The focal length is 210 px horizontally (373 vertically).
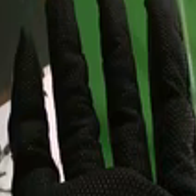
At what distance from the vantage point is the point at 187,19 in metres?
1.252

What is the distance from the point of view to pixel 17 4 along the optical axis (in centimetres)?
28.5

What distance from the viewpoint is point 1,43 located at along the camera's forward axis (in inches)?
9.60

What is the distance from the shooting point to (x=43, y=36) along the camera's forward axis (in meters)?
0.336

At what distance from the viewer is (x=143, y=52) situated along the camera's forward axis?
133.5cm
